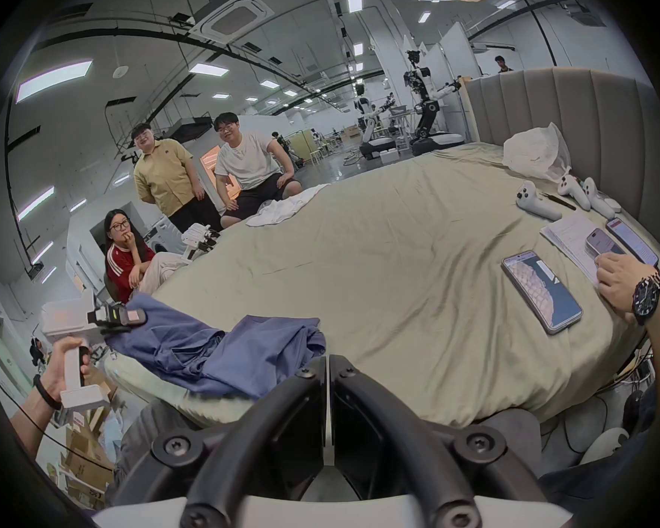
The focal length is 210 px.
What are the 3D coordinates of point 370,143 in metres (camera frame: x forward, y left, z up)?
(3.620, -0.773, 2.323)

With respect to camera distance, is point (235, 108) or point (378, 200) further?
point (235, 108)

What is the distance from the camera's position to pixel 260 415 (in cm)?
5.5

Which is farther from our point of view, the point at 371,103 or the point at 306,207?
the point at 371,103

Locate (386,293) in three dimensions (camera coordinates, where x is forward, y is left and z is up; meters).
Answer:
(0.338, -0.093, -0.048)

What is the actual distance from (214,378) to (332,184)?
104.1 centimetres

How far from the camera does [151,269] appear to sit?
3.629ft

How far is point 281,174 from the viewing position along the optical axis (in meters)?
1.641

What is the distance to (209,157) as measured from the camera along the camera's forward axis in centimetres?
593.4

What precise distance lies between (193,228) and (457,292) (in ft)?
4.562

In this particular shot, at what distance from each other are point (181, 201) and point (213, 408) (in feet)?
6.099

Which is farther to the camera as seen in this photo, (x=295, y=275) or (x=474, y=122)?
(x=474, y=122)

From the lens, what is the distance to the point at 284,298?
1.434 feet

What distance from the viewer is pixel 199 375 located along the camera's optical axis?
272 mm

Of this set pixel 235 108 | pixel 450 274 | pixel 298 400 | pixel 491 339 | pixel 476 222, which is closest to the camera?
pixel 298 400

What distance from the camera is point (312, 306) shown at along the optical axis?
0.383 metres

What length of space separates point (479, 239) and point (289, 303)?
0.394 metres

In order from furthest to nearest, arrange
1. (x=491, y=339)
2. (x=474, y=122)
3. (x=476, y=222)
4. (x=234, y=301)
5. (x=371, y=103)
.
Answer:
1. (x=371, y=103)
2. (x=474, y=122)
3. (x=234, y=301)
4. (x=476, y=222)
5. (x=491, y=339)

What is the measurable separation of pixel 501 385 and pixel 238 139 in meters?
1.947

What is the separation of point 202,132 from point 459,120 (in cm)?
753.0

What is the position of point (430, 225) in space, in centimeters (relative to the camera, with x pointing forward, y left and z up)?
(44.0, -22.7, 8.7)

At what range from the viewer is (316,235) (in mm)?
632

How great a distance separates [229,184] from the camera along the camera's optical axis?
1.727 metres
